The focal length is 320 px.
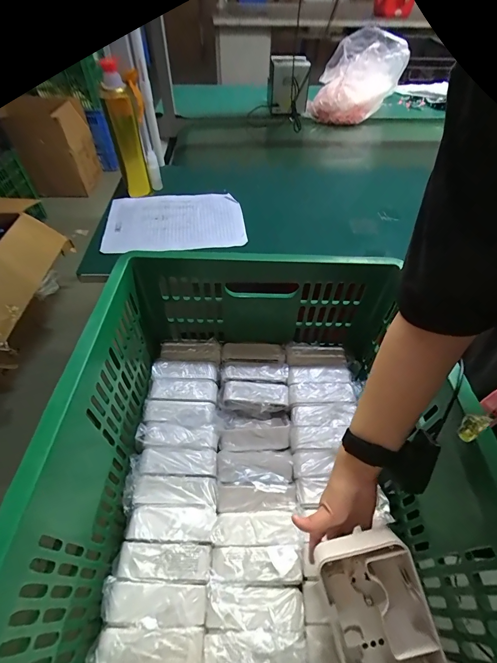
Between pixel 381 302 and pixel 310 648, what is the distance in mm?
499

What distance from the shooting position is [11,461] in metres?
1.185

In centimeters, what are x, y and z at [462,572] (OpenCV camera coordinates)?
(23.5, 26.5, 35.0)

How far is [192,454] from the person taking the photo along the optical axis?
0.524m

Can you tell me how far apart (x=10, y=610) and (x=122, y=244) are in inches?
21.62

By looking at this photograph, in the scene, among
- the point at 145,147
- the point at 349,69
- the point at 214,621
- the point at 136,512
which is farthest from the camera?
the point at 349,69

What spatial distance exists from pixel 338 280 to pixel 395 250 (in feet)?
0.596

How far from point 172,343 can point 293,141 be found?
837 mm

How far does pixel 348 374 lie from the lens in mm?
624

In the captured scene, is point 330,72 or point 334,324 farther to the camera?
point 330,72

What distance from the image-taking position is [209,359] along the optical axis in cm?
64.4

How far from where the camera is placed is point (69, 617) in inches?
14.45

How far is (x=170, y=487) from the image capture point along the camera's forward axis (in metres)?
0.489

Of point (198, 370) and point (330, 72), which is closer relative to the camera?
point (198, 370)

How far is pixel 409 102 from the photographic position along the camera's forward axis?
1.185 m

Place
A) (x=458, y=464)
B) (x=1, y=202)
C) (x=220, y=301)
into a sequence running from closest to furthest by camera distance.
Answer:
(x=458, y=464) → (x=220, y=301) → (x=1, y=202)

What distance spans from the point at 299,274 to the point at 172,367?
30.0cm

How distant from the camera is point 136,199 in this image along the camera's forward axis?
2.377 feet

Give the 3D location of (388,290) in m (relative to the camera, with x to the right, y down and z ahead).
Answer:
(0.242, -0.070, 0.550)

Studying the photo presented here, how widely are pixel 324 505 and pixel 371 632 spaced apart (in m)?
0.129

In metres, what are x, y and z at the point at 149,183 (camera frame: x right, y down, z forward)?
(-0.235, -0.350, 0.753)

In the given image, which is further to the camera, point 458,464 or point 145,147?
point 145,147

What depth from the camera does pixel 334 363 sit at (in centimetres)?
63.7
